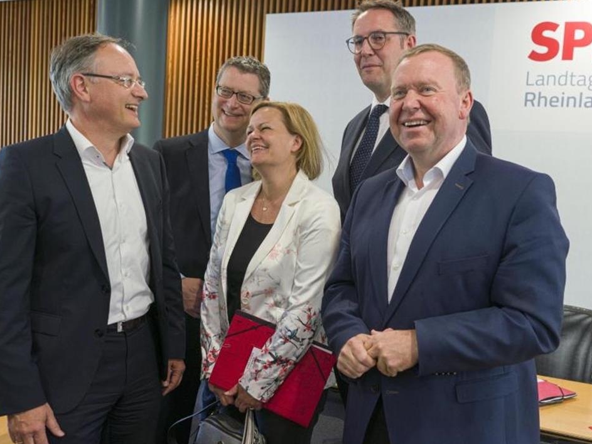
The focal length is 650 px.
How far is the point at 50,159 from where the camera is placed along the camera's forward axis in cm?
217

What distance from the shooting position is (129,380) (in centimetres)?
232

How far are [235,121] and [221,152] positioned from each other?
0.16m

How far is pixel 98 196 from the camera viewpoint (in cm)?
227

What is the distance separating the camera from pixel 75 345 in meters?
2.18

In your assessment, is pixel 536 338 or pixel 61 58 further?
pixel 61 58

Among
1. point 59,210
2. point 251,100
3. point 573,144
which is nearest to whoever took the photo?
point 59,210

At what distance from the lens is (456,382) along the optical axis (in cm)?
179

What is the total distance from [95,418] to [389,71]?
1789 millimetres

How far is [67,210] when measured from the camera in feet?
7.03

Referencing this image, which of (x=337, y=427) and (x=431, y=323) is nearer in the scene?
(x=431, y=323)

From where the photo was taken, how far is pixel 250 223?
2.68 metres

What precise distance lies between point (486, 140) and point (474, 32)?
2.80 meters

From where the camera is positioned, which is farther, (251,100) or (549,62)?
(549,62)

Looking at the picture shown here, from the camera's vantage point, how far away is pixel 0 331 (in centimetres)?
205

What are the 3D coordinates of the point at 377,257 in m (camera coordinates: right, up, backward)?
(0.24, -0.11, -1.93)

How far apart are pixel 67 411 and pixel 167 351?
0.43m

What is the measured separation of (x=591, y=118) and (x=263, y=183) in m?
2.94

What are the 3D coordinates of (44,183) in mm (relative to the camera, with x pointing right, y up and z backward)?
(-824, 126, -2120)

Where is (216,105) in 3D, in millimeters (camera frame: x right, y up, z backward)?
(-373, 550, -3062)

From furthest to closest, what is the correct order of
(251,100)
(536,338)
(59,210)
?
(251,100)
(59,210)
(536,338)

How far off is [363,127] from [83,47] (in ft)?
3.97

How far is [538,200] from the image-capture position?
1.73 meters
